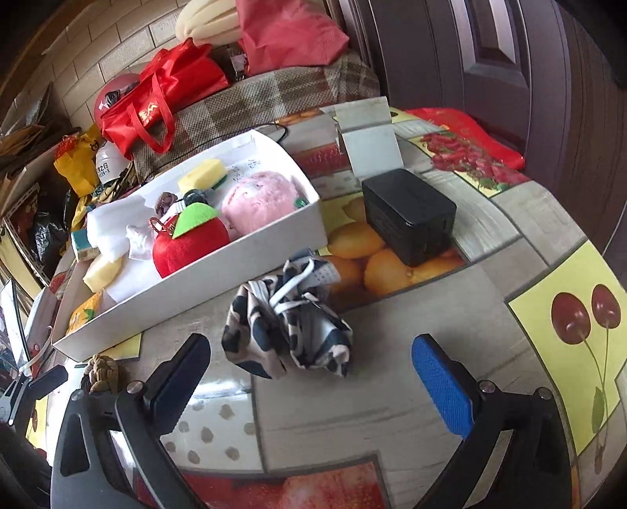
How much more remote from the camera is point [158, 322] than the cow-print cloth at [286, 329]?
5.1 centimeters
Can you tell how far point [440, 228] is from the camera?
13.1 centimeters
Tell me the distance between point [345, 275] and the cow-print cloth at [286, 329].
6.2 centimeters
